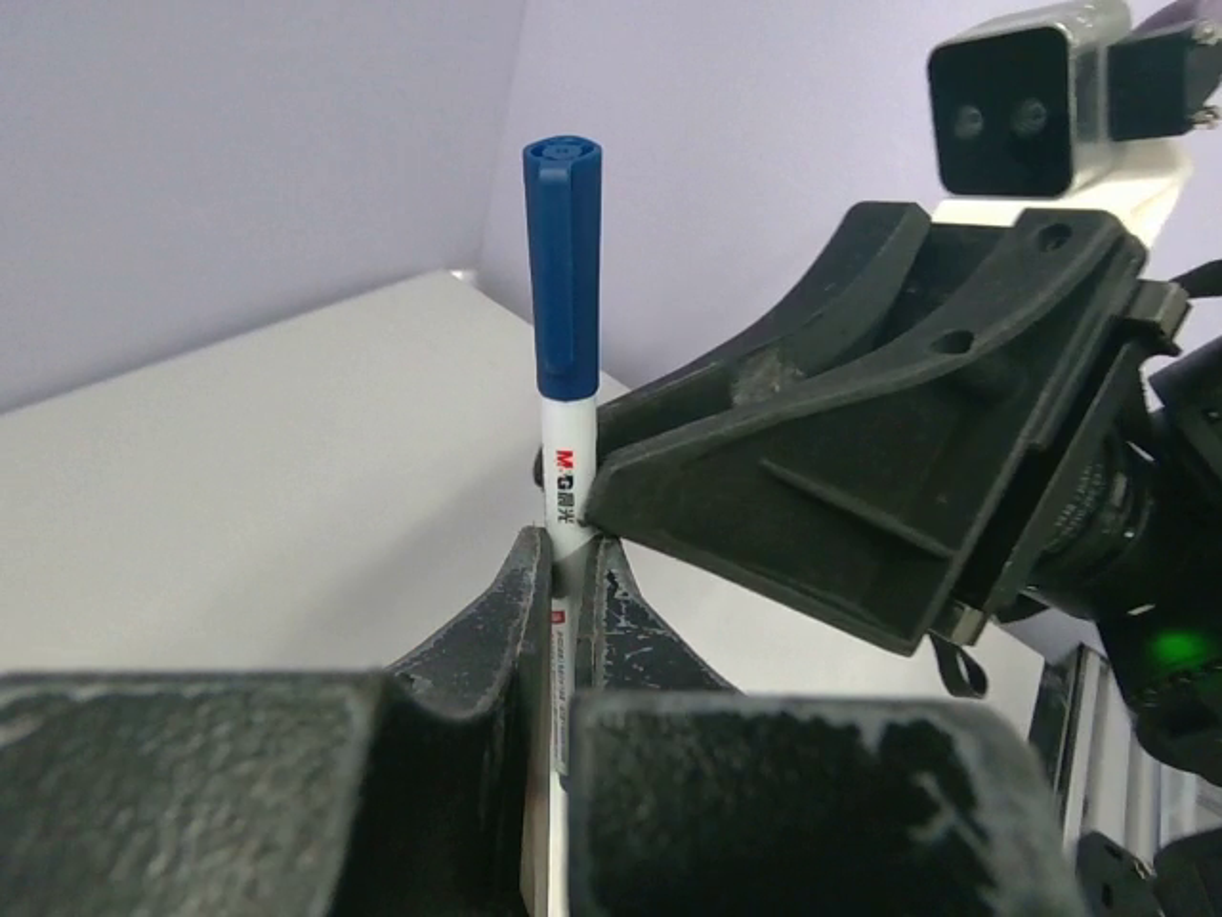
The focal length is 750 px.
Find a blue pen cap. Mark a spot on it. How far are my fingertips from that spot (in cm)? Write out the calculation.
Where the fingertips would meet: at (615, 558), depth ≈ 14.9 cm
Blue pen cap: at (562, 167), depth ≈ 10.7 cm
Forward = object depth - fingertip depth = 10.7 - 14.9 = -4.2 cm
Right of the fingertips ≈ -0.8 cm
Down from the fingertips ≈ -6.1 cm
Distance = √(forward² + right² + down²) = √((-4.2)² + (-0.8)² + (-6.1)²) = 7.4 cm
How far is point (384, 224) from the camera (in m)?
0.725
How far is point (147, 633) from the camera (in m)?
0.428
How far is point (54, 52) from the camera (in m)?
0.432
